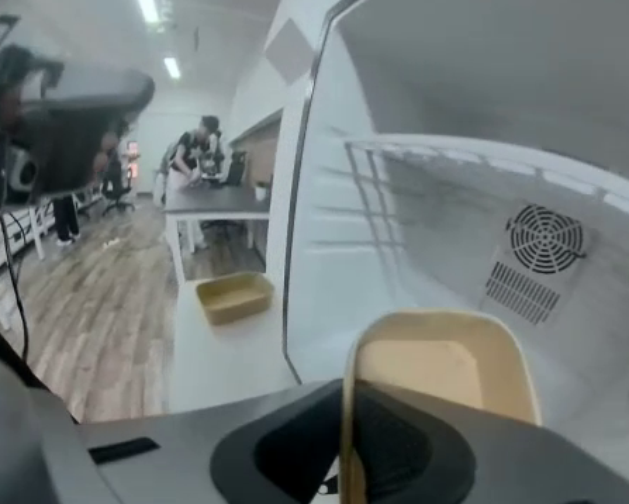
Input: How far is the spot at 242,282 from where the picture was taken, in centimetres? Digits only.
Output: 54.0
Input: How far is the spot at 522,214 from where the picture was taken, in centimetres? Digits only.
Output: 17.1
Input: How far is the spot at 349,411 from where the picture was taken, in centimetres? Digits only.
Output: 8.9
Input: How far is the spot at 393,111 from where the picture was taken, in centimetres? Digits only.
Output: 21.5
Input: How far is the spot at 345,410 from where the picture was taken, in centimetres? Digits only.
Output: 8.9
